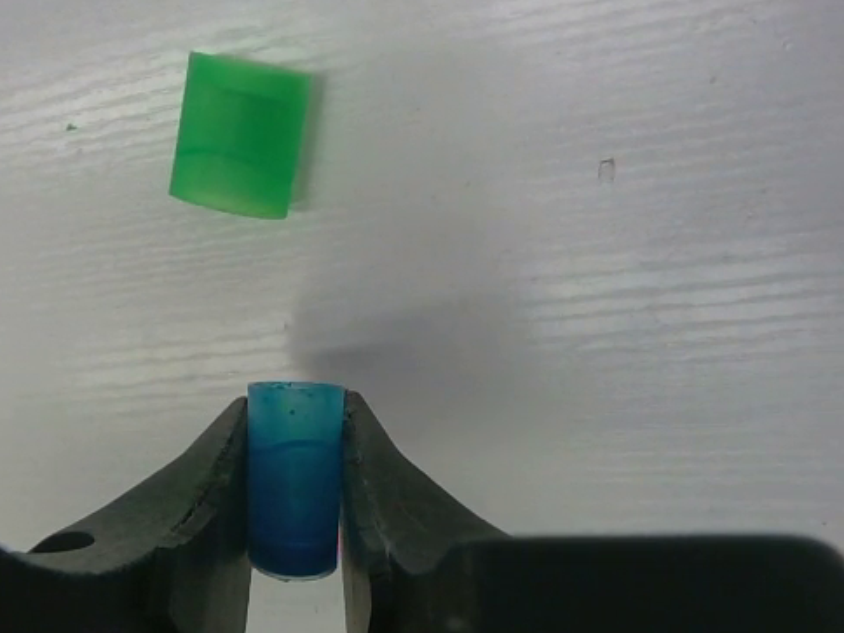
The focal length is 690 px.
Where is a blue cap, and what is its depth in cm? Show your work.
Pixel: (293, 414)
Opposite edges: (296, 382), (296, 578)
Span in pixels = 578 − 382 = 196 px
Actual span ≈ 3.4 cm
Depth = focal length × actual span / span in pixels = 690 × 3.4 / 196 = 12.0 cm
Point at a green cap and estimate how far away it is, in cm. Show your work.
Pixel: (239, 142)
Opposite edges: (229, 211), (251, 61)
Span in pixels = √((251 − 229)² + (211 − 61)²) = 152 px
Actual span ≈ 3.1 cm
Depth = focal length × actual span / span in pixels = 690 × 3.1 / 152 = 14.1 cm
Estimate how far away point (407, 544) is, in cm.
7.2
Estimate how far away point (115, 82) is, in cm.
15.6
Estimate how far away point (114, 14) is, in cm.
15.2
